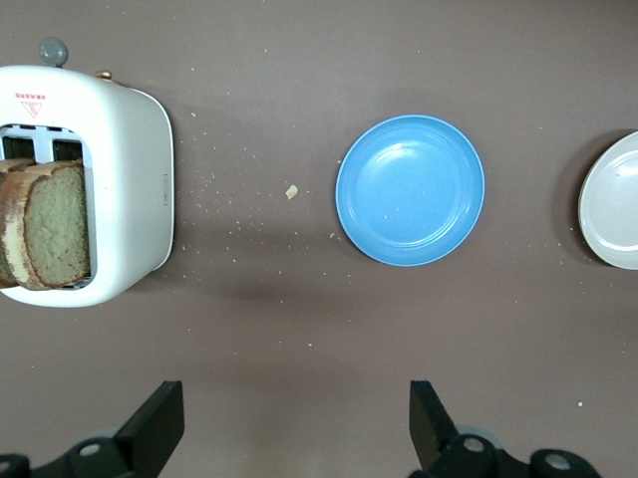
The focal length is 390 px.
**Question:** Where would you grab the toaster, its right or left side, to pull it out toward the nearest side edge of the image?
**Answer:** left

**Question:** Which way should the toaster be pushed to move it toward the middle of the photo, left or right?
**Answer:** right

